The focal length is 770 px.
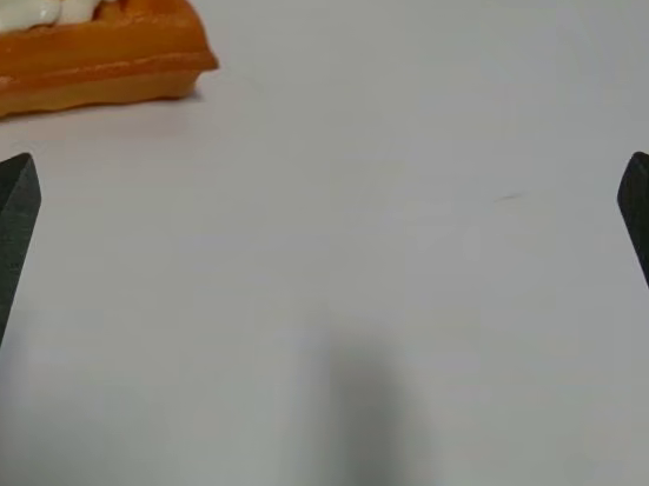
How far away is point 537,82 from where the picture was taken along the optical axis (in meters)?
0.32

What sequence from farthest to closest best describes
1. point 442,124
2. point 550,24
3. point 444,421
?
point 550,24, point 442,124, point 444,421

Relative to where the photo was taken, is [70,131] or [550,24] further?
[550,24]

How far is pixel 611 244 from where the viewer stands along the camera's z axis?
0.27m

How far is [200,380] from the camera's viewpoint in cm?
19.8

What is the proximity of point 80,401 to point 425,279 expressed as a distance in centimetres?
10.8

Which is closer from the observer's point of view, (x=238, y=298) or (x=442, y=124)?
(x=238, y=298)

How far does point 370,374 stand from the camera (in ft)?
0.69

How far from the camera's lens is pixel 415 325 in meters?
0.23

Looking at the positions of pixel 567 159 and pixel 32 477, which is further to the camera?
pixel 567 159

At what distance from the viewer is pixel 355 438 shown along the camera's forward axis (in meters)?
0.20

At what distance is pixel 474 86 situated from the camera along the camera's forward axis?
0.31m

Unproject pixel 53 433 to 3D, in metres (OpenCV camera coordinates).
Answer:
(-0.065, 0.046, 0.181)

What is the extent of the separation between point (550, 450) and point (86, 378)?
0.12 meters

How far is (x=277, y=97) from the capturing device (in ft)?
0.92

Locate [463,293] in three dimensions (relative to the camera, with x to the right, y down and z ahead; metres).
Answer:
(0.041, 0.015, 0.238)

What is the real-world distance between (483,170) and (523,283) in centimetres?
5.0

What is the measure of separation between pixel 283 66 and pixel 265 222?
0.08 m

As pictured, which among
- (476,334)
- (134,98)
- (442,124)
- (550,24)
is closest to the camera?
(476,334)

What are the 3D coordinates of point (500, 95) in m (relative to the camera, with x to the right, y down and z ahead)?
(0.069, -0.059, 0.311)

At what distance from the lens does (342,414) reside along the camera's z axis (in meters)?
0.20

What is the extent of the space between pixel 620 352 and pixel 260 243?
0.365 ft

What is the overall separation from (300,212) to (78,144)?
0.08 metres
